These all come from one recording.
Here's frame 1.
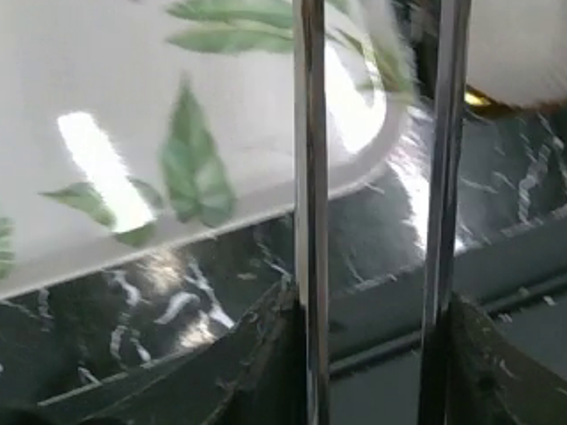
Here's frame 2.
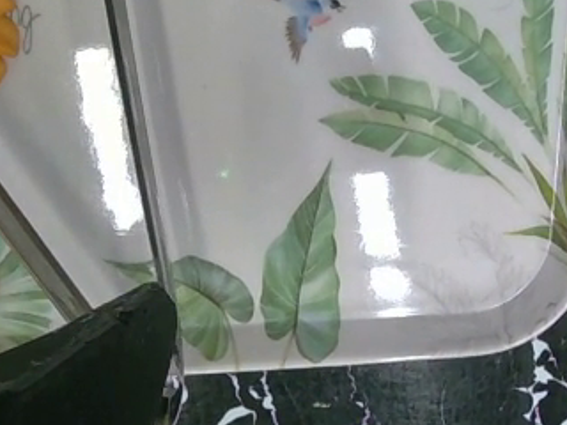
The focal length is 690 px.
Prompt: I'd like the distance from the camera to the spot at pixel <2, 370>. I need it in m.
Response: 0.099

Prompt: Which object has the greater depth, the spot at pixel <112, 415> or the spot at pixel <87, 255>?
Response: spot at pixel <87, 255>

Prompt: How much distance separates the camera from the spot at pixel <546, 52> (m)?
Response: 0.244

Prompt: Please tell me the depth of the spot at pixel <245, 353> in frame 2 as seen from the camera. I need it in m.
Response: 0.266

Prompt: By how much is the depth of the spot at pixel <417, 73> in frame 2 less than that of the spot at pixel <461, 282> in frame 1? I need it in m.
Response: 0.120

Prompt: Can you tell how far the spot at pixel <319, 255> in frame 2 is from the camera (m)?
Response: 0.266

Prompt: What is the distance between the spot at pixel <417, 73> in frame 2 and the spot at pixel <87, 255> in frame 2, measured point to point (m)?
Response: 0.137

